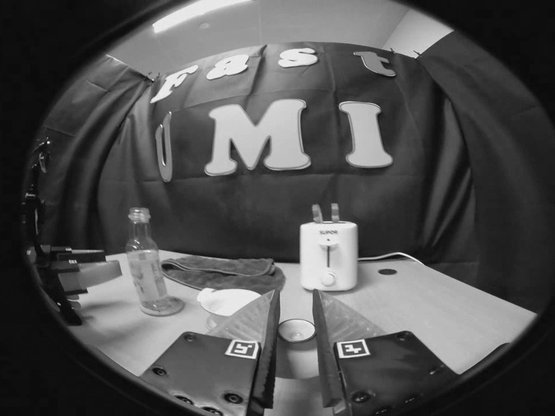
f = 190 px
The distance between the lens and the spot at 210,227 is sixty-nine centimetres.
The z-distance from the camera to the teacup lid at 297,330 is ten centimetres.
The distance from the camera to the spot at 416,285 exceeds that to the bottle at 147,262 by seven centimetres.
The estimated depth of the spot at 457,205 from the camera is forty-three centimetres.
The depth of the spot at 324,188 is sixty centimetres.
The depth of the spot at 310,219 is sixty-one centimetres.
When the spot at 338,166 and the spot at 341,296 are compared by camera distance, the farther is the spot at 338,166.
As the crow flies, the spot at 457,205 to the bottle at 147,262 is eighty-eight centimetres.
